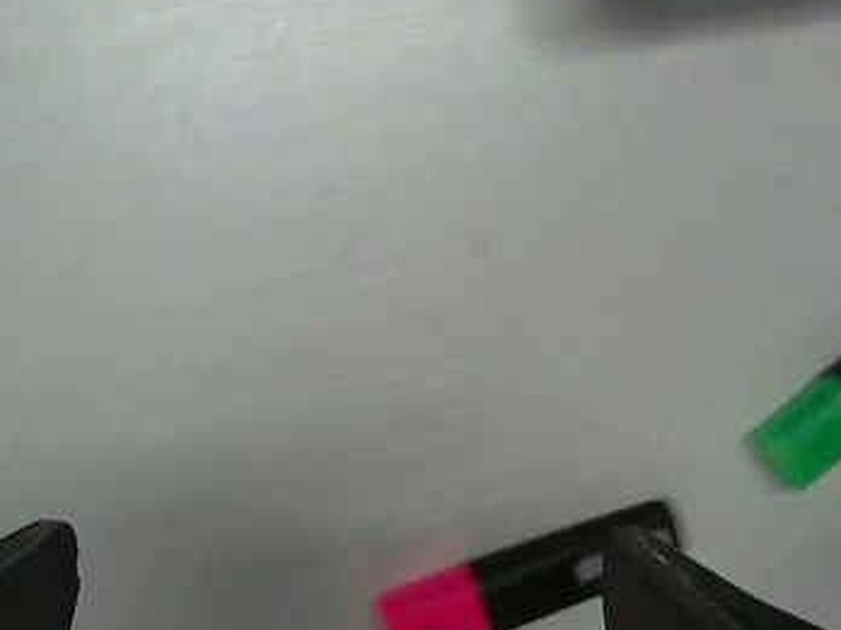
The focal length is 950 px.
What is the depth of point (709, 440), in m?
0.34
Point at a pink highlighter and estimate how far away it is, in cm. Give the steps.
Position in the image: (520, 582)
Edge pixels: (517, 543), (542, 616)
Size in the image = sqrt((542 - 517)^2 + (616 - 543)^2) = 77 px
True size ≈ 2.7 cm
Distance = focal length * true size / size in the image = 950 * 2.7 / 77 = 33.3 cm
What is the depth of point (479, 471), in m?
0.34
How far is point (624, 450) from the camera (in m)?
0.34
